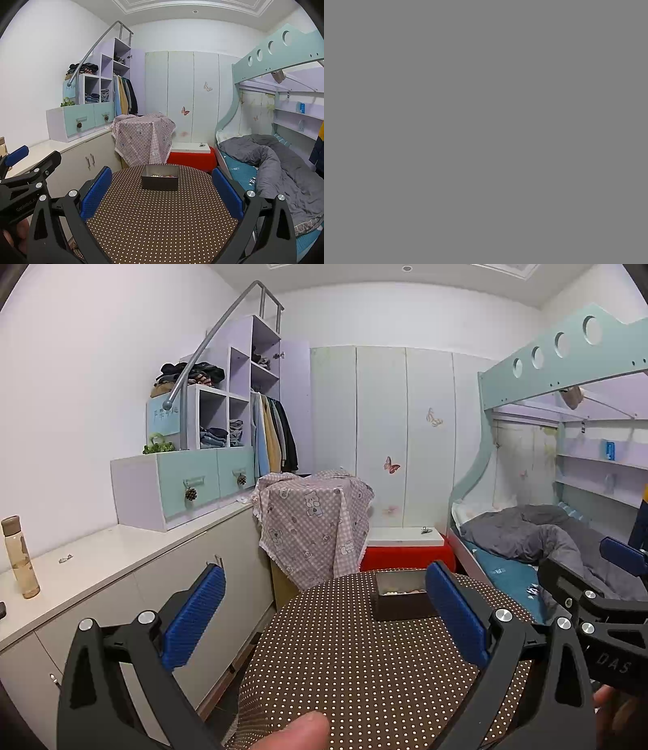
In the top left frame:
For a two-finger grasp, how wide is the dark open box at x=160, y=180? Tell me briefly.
Looks like 139 mm.
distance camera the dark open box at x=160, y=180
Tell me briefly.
Close to 448 mm.
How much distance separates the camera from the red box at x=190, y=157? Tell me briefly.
Approximately 1650 mm.
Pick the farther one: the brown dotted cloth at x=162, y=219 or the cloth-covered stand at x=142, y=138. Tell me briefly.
The cloth-covered stand is farther.
